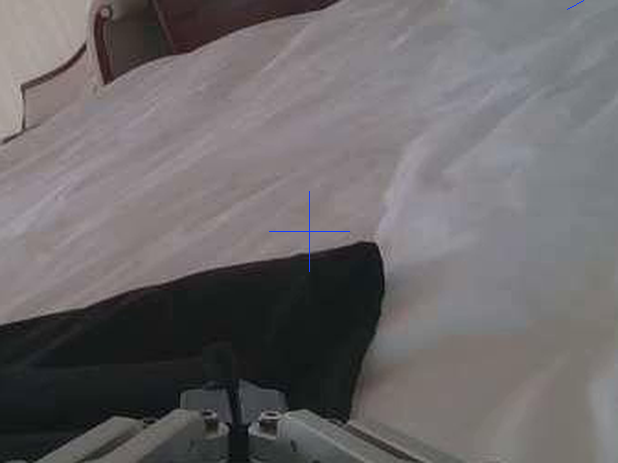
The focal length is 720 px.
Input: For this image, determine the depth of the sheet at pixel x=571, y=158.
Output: approx. 404 millimeters
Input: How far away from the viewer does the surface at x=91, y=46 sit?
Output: approx. 3122 millimeters
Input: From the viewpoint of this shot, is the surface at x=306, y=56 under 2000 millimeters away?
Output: yes
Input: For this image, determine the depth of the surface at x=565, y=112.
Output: approx. 457 millimeters
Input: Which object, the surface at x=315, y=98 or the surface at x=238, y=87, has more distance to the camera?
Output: the surface at x=238, y=87
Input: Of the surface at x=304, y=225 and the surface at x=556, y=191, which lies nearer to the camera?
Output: the surface at x=556, y=191
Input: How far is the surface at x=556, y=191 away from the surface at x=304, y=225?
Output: approx. 155 millimeters
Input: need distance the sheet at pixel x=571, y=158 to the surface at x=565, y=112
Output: approx. 64 millimeters
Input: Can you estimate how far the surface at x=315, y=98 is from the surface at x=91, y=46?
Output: approx. 2666 millimeters
